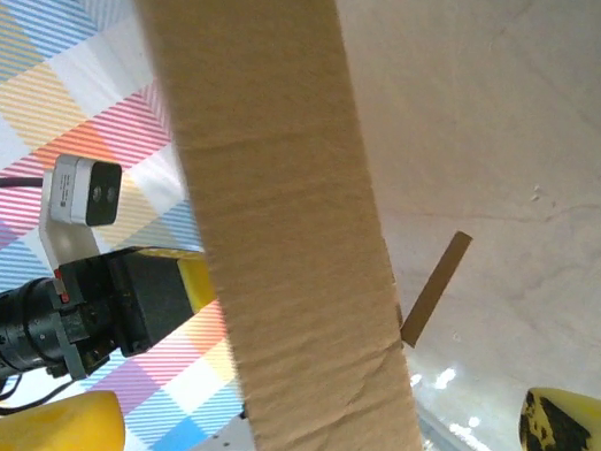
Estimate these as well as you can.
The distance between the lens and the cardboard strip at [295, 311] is 10 centimeters.
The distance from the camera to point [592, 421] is 7 centimeters.
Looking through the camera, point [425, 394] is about 37 centimeters away.
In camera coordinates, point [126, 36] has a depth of 47 centimeters.
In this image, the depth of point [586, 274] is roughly 14 centimeters.
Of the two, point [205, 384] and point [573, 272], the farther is point [205, 384].
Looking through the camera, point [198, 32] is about 9 centimeters away.
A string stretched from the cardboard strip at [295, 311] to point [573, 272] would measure 10 centimeters.
